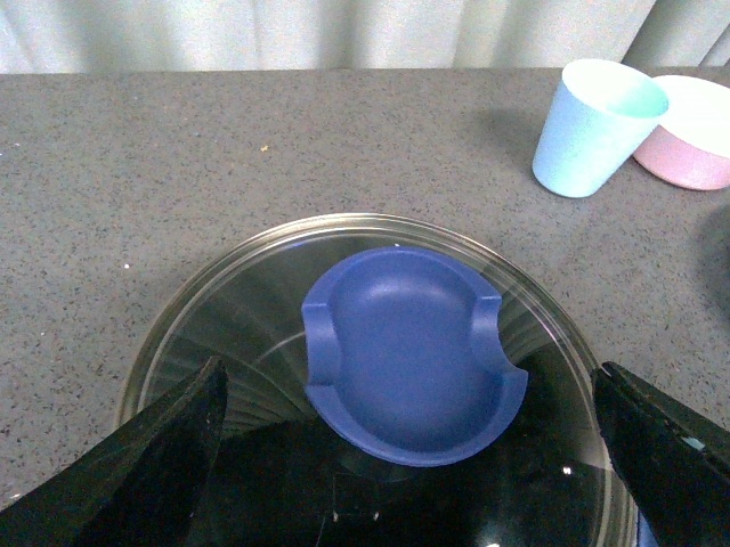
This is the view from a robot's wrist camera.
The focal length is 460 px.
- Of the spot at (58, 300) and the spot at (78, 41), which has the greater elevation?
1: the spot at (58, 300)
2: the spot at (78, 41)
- 2
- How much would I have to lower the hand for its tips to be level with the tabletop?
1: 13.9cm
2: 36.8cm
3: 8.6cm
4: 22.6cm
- 1
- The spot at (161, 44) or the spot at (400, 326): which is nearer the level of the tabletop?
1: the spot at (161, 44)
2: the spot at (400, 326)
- 1
